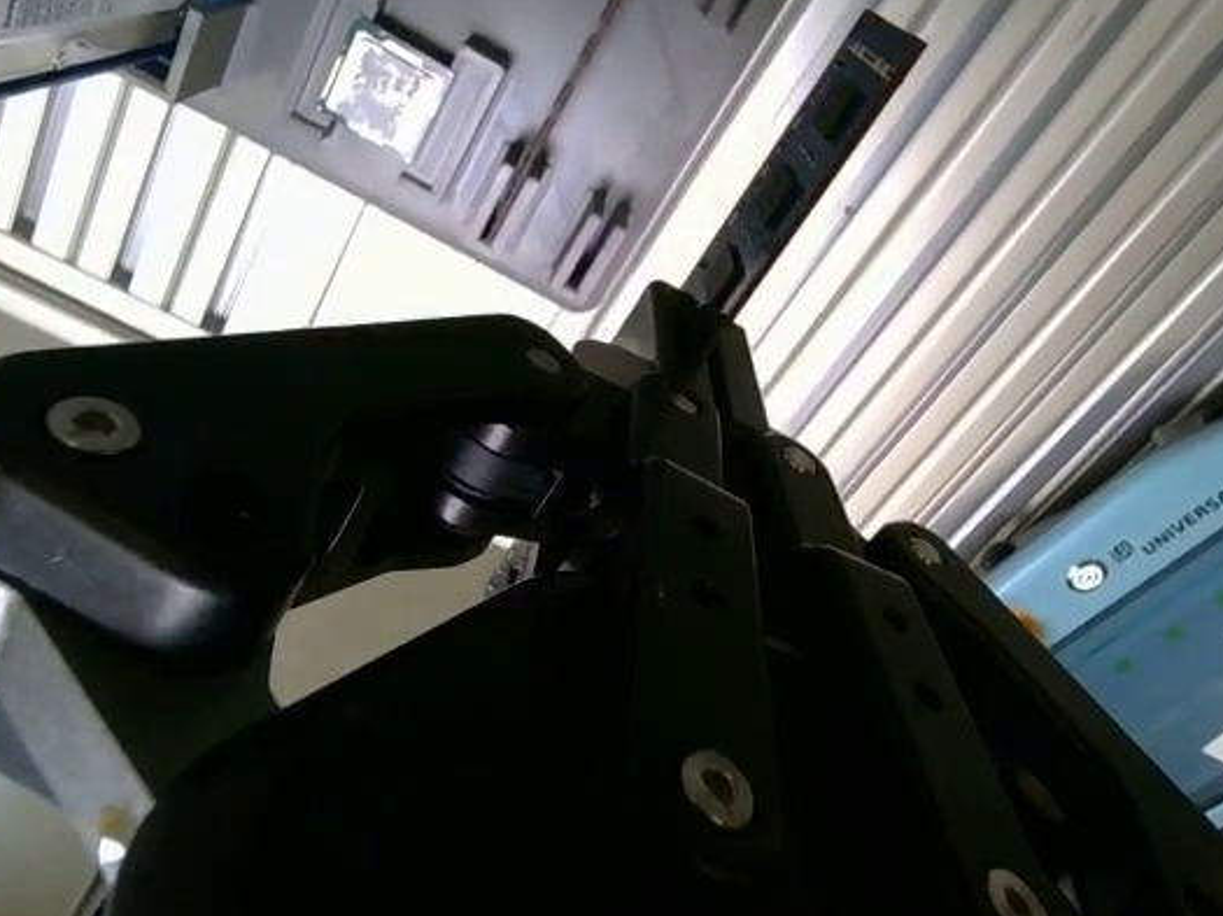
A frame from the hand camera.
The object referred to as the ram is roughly 51 mm long.
